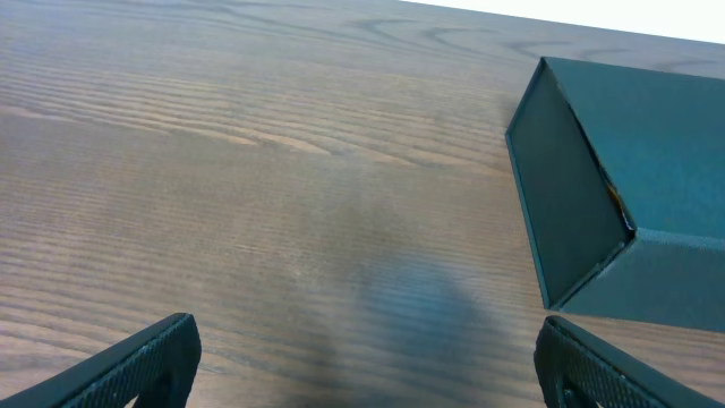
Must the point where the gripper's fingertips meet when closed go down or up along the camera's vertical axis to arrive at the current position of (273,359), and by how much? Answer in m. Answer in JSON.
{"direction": "down", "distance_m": 0.053}

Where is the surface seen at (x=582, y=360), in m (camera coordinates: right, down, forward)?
(0.045, 0.032, 0.075)

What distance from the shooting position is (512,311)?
237mm

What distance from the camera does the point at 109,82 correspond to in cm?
35.2

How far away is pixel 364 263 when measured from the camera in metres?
0.25

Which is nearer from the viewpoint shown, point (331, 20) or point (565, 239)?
point (565, 239)

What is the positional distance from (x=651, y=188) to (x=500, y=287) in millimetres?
104

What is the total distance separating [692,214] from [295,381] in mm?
221

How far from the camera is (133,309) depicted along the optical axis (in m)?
0.22

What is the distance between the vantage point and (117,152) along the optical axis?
0.29m

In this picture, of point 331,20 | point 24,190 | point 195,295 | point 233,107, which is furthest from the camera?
point 331,20

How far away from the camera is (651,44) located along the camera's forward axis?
51.7 cm

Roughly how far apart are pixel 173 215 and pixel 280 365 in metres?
0.13

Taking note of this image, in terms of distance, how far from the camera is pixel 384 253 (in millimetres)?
256

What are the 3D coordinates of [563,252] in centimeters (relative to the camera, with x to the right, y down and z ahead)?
(12.4, 3.0, 22.9)

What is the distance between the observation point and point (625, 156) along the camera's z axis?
20.5 cm

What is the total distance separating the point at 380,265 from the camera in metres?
0.25

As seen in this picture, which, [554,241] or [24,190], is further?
[24,190]

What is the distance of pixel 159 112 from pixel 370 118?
0.631 ft

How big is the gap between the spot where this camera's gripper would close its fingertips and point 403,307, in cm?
14.2

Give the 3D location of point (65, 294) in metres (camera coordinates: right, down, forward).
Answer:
(-0.180, 0.053, 0.218)

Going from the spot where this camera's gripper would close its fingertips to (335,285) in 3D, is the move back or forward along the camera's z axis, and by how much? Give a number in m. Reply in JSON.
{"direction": "forward", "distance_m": 0.143}

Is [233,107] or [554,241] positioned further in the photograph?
[233,107]

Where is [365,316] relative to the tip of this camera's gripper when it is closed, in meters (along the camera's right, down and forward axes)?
(0.001, 0.035, 0.131)

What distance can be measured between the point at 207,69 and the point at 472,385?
372 millimetres

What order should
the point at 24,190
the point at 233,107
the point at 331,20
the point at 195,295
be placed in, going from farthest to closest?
the point at 331,20 > the point at 233,107 > the point at 24,190 > the point at 195,295

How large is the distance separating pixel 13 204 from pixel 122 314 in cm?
12.9
